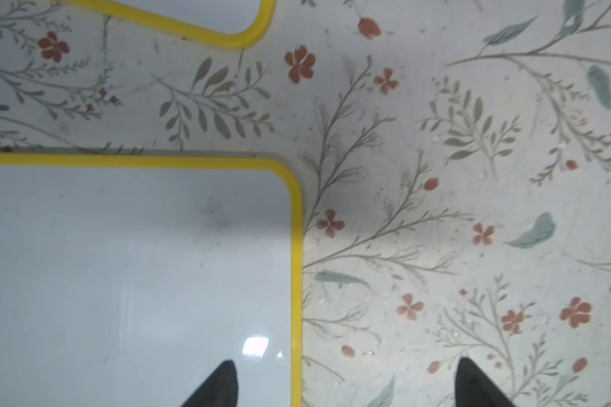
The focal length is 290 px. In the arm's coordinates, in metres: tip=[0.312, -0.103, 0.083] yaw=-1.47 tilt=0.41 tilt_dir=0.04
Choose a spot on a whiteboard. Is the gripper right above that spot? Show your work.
Whiteboard: pixel (106, 279)
Spot straight below the gripper: (341, 297)
Gap right in the picture ≈ -0.131 m
Gap up in the picture ≈ 0.011 m
Picture right, in the arm's axes = (cos(yaw), sin(yaw)) = (cos(-1.47), sin(-1.47)) = (0.101, -0.995)
Picture up, in the arm's axes = (-sin(yaw), cos(yaw)) = (0.995, 0.101)
Move = gap right × picture right + gap up × picture up = -0.131 × (0.101, -0.995) + 0.011 × (0.995, 0.101) = (-0.002, 0.131) m
New position = tip + move = (0.312, -0.103) + (-0.002, 0.131) = (0.310, 0.028) m
Distance to move = √((-0.002)² + 0.131²) = 0.131 m
Lined up (within 0.02 m)? 0.131 ≥ 0.02, so no
